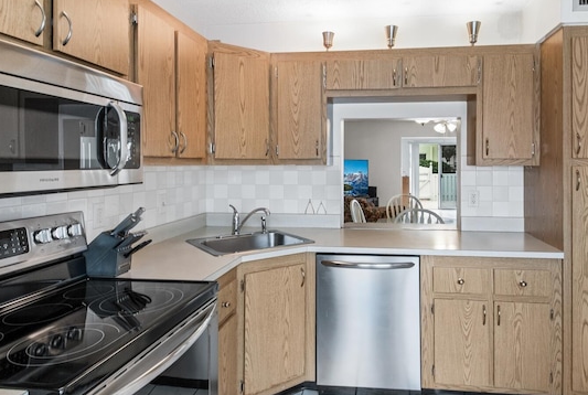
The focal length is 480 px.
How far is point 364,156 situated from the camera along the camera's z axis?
11.0ft

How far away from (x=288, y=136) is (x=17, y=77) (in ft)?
6.21

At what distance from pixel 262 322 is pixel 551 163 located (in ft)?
6.03

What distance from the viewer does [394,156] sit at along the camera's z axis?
131 inches

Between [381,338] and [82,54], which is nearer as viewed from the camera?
[82,54]

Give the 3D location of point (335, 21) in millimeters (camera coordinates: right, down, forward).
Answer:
(294, -1232, 3305)

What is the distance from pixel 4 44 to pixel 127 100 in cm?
57

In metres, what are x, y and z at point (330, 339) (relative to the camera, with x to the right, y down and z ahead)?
(0.21, 0.80, 2.69)

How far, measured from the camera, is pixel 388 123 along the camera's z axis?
10.9 feet

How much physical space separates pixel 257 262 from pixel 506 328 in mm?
1380

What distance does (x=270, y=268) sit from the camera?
2.54 m

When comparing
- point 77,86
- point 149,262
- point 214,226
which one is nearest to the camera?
point 77,86

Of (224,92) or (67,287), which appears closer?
(67,287)

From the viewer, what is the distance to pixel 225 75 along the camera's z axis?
2.96m

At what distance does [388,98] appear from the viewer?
3.10 metres

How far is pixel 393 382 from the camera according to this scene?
2.64 meters

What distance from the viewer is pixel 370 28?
10.7 ft

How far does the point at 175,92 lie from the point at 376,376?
1.88 m

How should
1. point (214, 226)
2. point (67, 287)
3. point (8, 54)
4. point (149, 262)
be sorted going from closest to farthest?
point (8, 54), point (67, 287), point (149, 262), point (214, 226)

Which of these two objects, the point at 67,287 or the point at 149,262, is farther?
the point at 149,262

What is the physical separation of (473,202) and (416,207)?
39cm

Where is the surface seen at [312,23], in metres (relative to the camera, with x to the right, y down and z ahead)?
(0.13, -1.23, 3.34)

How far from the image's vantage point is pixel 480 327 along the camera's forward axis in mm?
2564
